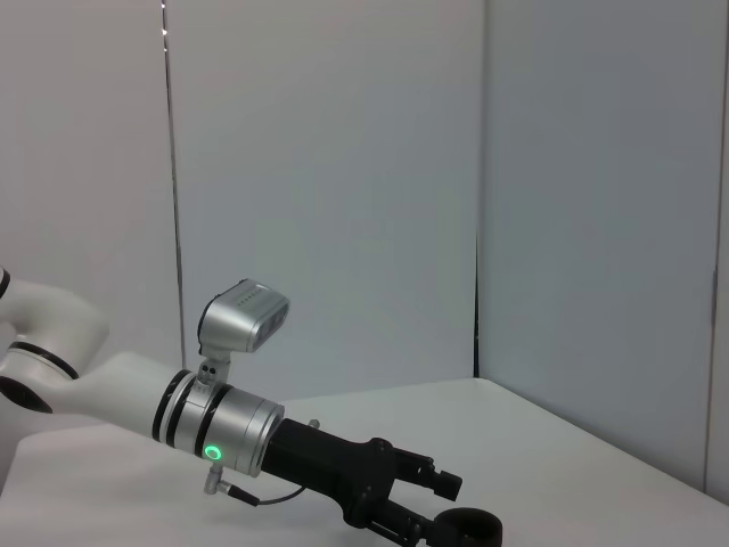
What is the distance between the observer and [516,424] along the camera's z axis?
80.2 cm

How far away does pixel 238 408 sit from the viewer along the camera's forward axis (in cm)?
49.6

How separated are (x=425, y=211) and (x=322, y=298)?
0.591 feet

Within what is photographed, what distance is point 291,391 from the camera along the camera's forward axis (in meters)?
0.886

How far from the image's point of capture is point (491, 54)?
90.3 centimetres

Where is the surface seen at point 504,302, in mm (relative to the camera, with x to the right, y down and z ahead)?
(176, 36, 920)

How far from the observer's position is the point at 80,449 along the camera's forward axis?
0.726 meters

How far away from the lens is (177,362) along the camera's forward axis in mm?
828

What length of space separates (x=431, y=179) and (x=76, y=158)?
1.408 ft

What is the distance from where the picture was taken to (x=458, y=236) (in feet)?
3.097

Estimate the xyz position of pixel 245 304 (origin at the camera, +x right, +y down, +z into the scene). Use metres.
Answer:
(-0.092, 0.021, 0.498)

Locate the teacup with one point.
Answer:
(469,530)

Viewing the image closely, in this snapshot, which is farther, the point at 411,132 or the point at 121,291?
the point at 411,132

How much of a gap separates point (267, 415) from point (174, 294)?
0.361m

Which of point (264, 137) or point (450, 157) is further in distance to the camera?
point (450, 157)

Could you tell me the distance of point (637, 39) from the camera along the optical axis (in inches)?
26.36

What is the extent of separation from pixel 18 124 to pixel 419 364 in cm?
56.3

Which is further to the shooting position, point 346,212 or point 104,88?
point 346,212
